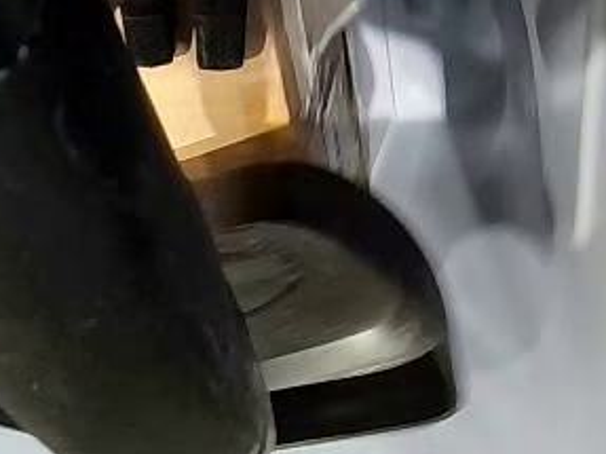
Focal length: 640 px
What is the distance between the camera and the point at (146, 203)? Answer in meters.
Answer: 0.062
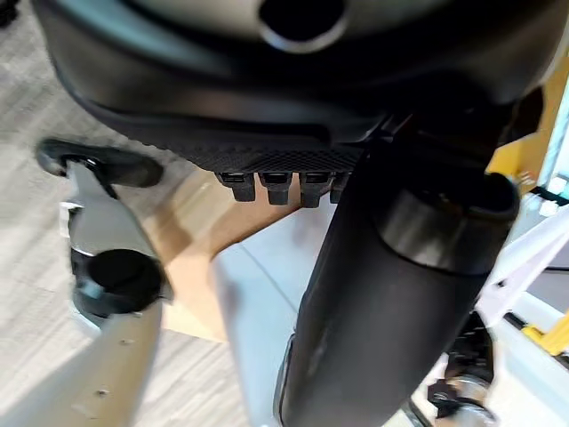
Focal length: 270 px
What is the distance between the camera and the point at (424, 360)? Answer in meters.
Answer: 0.062
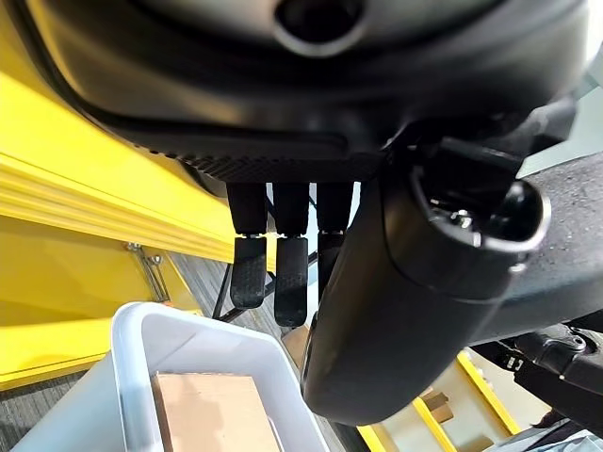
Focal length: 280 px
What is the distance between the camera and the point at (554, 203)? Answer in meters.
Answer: 0.097
